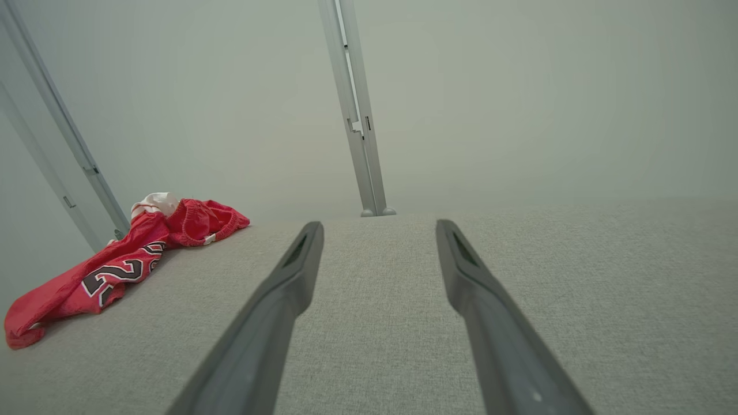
Estimate, in the real 3D scene, the distance from the point at (x=277, y=124) to the point at (x=275, y=219). Answer in inches. Just the number.
12.1
Can you see whether the point at (x=459, y=29) or the point at (x=277, y=124) is farther from the camera?
point at (x=277, y=124)
distance from camera to the point at (x=198, y=302) in inches? Just the number.
14.0
Quick one: depth of the point at (x=264, y=83) in inches? Just the number.
29.0
Given the point at (x=627, y=378) and the point at (x=99, y=61), return the one farther from the camera.
point at (x=99, y=61)
How far away does the point at (x=275, y=219) sit from the point where this was shot in inches? Just the number.
36.4
